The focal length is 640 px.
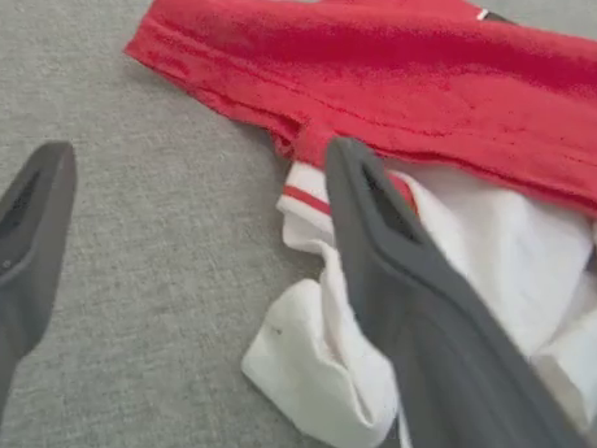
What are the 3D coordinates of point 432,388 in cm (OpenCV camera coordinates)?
(1.3, 1.7, 7.3)

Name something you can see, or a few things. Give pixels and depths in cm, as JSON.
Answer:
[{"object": "garment", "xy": [580, 124], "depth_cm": 21.1}]

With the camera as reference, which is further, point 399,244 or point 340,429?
point 340,429

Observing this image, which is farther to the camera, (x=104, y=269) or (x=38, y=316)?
(x=104, y=269)

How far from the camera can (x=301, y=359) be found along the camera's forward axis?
0.164 meters

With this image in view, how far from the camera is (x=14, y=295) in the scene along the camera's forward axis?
77 mm

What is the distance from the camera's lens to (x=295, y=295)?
0.168 m

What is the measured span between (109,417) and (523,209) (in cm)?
12.6

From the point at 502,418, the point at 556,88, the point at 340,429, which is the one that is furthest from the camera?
the point at 556,88

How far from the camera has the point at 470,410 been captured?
0.226 ft

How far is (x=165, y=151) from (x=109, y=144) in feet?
0.063

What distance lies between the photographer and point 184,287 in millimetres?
184

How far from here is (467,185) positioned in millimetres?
202

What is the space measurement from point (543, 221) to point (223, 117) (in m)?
0.108

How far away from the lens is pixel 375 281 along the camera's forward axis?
0.086 meters

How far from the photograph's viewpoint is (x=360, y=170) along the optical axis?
0.097 m

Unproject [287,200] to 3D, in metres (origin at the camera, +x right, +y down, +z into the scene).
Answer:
(-0.003, -0.008, 0.194)

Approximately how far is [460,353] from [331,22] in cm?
16.8
